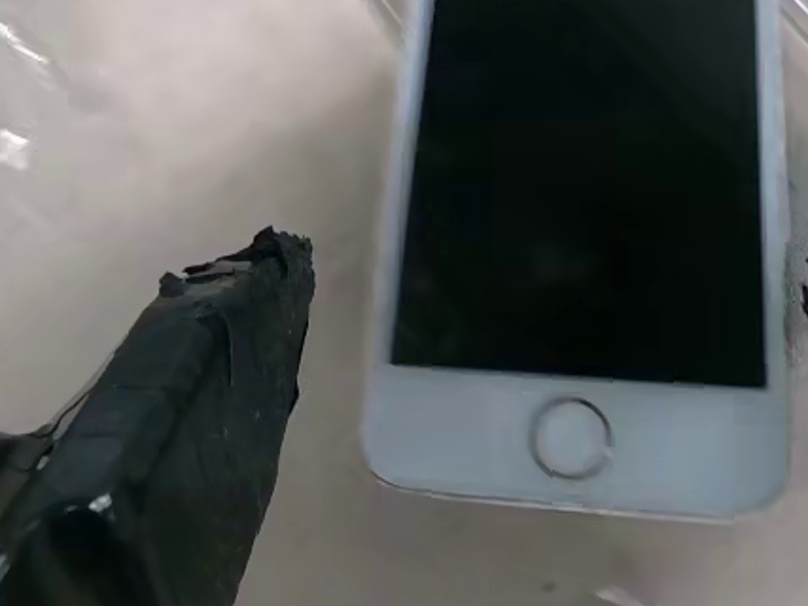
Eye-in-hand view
**Question:** How wide must the gripper open to fit around the round home button?
**Answer:** 0.011 metres

